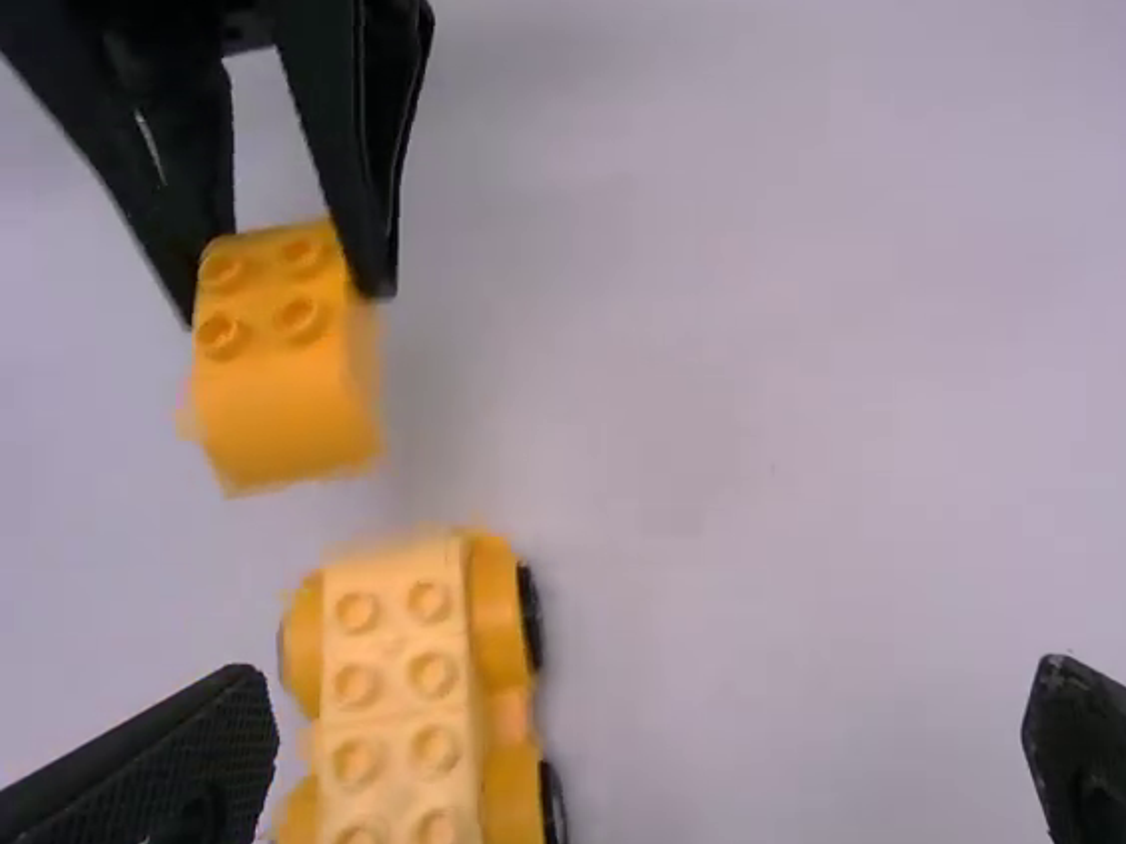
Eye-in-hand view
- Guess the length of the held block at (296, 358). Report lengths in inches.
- Best guess, 2.1in.
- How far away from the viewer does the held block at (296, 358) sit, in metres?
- About 0.152m.
